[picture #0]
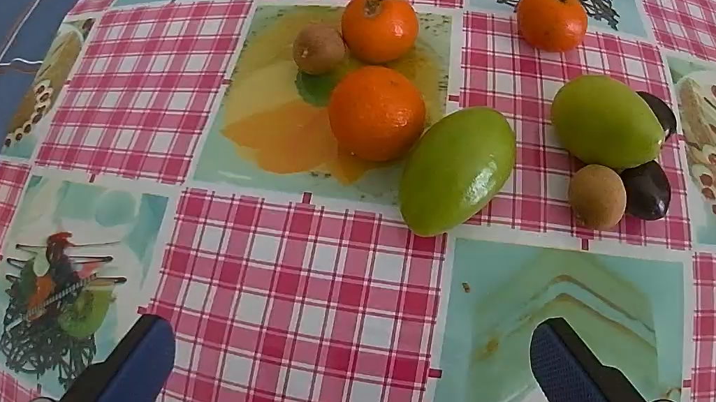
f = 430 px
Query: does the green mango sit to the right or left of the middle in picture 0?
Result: Right
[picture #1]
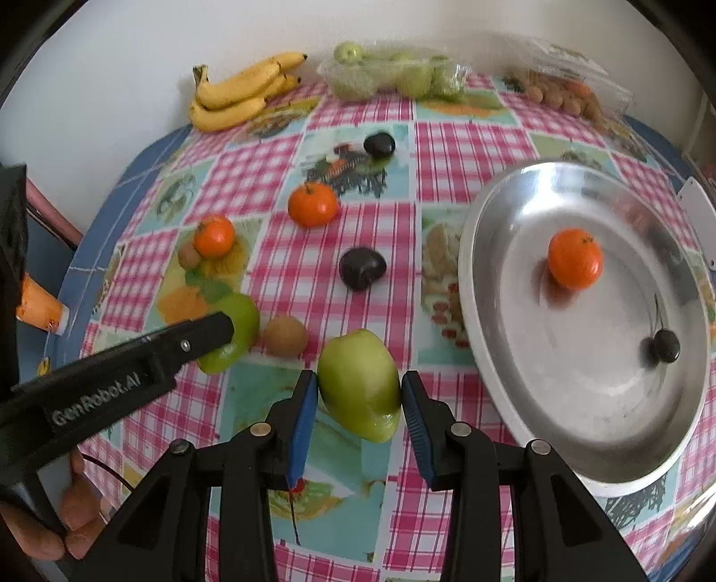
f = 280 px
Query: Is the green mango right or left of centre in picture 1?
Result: Left
